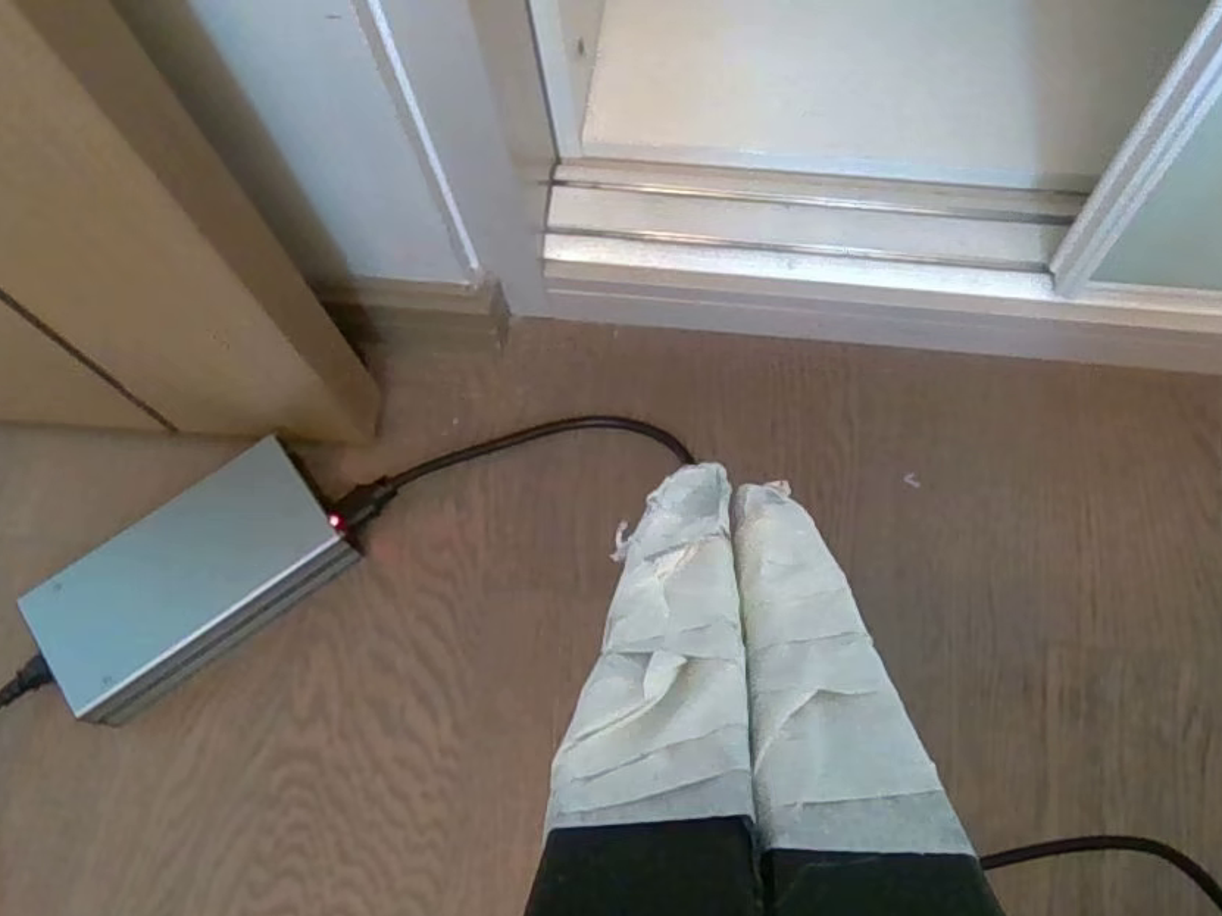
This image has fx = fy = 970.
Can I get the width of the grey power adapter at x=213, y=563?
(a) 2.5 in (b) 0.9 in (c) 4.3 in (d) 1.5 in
(c) 4.3 in
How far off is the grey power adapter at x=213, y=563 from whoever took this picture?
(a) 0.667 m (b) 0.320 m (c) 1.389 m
(a) 0.667 m
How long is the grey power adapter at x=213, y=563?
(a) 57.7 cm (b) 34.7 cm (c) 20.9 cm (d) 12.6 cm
(c) 20.9 cm
